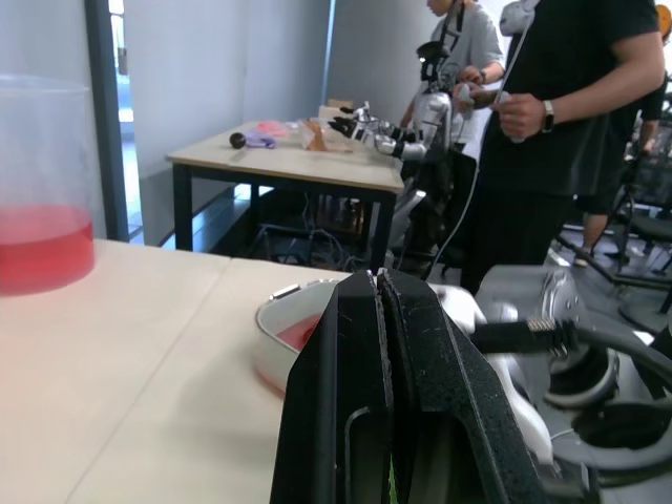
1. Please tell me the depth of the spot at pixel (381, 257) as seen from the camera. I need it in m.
1.451 m.
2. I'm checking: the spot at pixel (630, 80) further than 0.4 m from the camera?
Yep.
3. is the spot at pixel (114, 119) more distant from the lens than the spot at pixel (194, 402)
Yep.
